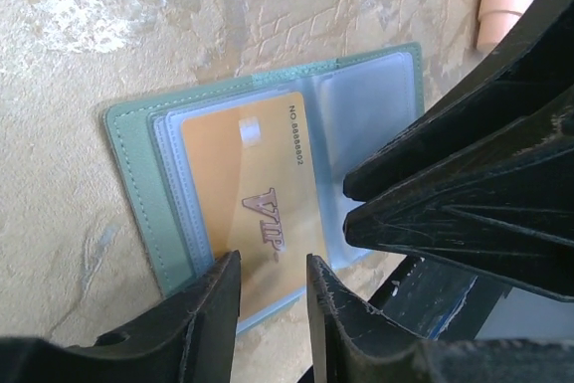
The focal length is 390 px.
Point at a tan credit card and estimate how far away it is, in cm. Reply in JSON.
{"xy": [248, 150], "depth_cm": 15.3}
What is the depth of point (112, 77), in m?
0.124
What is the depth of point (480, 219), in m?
0.122
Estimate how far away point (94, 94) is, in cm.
12.1
